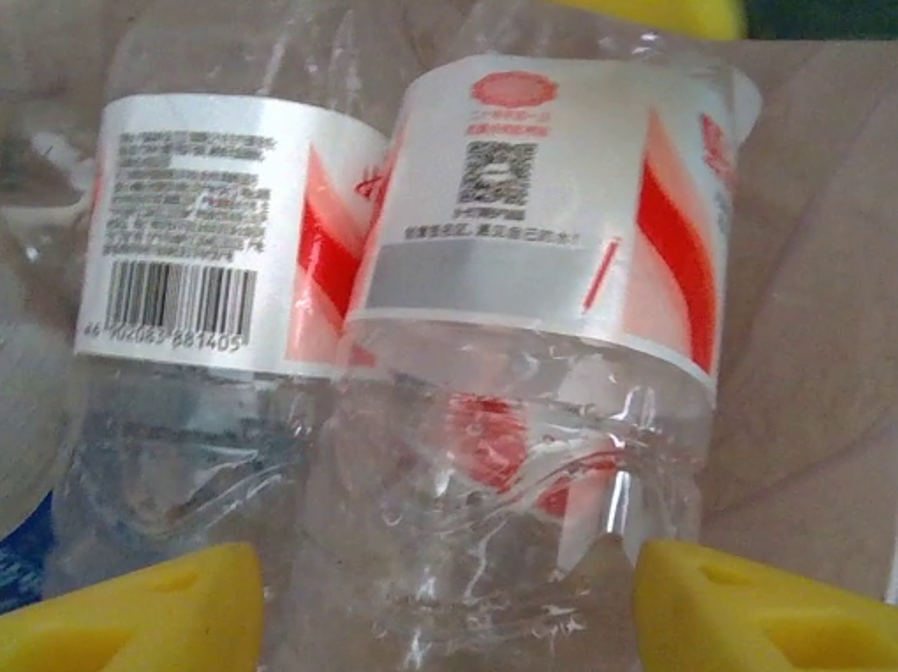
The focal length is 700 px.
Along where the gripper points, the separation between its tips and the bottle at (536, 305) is 0.8 inches.
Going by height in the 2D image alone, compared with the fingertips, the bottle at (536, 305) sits higher.
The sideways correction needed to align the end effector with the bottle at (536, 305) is 0.5 inches right.
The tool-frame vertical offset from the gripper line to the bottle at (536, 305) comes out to 1.3 inches up.
